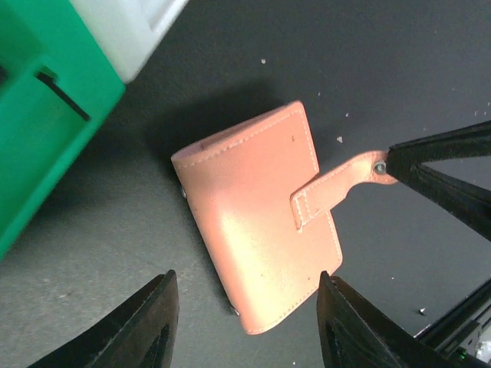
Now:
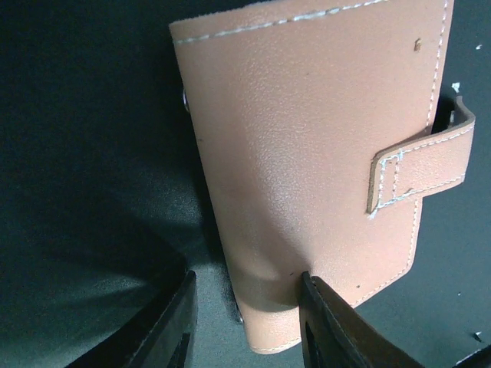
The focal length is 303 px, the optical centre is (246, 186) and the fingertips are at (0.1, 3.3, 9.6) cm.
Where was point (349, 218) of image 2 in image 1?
[287, 235]
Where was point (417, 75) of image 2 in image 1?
[299, 152]
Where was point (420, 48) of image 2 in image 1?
[296, 139]
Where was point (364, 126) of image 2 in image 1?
[279, 184]
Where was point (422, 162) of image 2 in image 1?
[319, 193]
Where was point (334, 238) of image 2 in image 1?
[282, 249]
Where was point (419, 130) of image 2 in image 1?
[312, 177]
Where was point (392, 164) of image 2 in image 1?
[301, 199]
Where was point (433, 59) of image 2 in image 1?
[305, 141]
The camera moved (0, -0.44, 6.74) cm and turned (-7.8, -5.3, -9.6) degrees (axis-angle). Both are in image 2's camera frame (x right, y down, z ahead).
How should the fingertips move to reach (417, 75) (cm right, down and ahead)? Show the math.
Same point in image 1: (299, 152)
Lens distortion: small
Without the rotation = (299, 152) rotated by (7.8, 5.3, 9.6) degrees = (339, 121)
Disparity in x = 339 - 417 = -78 px
Pixels from centre = 339 - 246 = 93 px
Depth = (focal length · move right - pixels from centre · move ahead) / disparity = (303 · 0 - 93 · 6.74) / (-78) = (0 - 626.82) / (-78) = -626.82 / (-78) = 8.0 cm
Right of the camera = (x - centre x) · depth / focal length = (417 - 246) · 8.0 / 303 = 4.5 cm
Down from the camera = (y - centre y) · depth / focal length = (75 - 186) · 8.0 / 303 = -2.9 cm
Offset = (right, down, depth) - fingertips = (4.5, -2.9, 8.0) - (0.1, 3.3, 9.6) = (4.4, -6.2, -1.6) cm
Is that point where the fingertips would close? no
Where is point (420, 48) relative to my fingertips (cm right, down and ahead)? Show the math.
Same point in image 1: (296, 139)
Lens distortion: small
Without the rotation = (296, 139) rotated by (7.8, 5.3, 9.6) degrees = (338, 106)
Disparity in x = 338 - 420 = -82 px
Pixels from centre = 338 - 246 = 92 px
Depth = (focal length · move right - pixels from centre · move ahead) / disparity = (303 · 0 - 92 · 6.74) / (-82) = (0 - 620.08) / (-82) = -620.08 / (-82) = 7.6 cm
Right of the camera = (x - centre x) · depth / focal length = (420 - 246) · 7.6 / 303 = 4.4 cm
Down from the camera = (y - centre y) · depth / focal length = (48 - 186) · 7.6 / 303 = -3.5 cm
Offset = (right, down, depth) - fingertips = (4.4, -3.5, 7.6) - (0.1, 3.3, 9.6) = (4.3, -6.8, -2.0) cm
Is that point where the fingertips would close? no
